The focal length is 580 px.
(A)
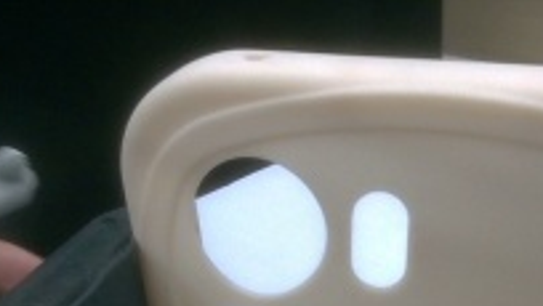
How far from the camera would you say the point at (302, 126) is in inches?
That's 2.8 inches.
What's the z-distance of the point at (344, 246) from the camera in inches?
Approximately 2.9 inches.
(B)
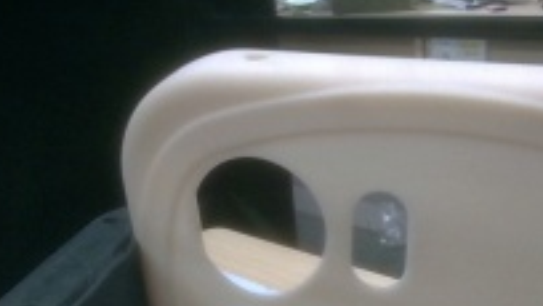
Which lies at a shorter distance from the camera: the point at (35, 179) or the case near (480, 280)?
The nearer one is the case near (480, 280).
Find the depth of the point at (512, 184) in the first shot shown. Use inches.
Estimated at 2.6 inches.
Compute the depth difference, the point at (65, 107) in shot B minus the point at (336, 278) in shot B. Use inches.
Something like 50.7 inches.
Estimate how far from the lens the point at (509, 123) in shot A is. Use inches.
Looks like 2.5 inches.
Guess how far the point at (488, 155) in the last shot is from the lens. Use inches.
It's about 2.5 inches away.
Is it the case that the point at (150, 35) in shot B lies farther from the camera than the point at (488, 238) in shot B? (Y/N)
Y
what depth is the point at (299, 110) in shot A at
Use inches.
About 2.8 inches from the camera.
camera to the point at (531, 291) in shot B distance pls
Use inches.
It's about 2.6 inches away.
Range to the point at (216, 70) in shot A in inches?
I'd say 2.9 inches.
